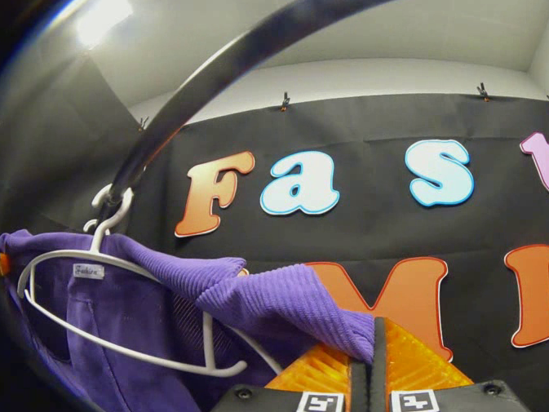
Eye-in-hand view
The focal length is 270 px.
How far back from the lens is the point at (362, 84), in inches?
41.4
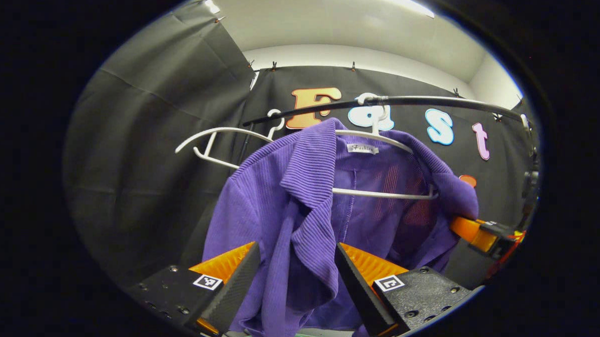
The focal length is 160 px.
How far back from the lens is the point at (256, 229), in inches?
6.5
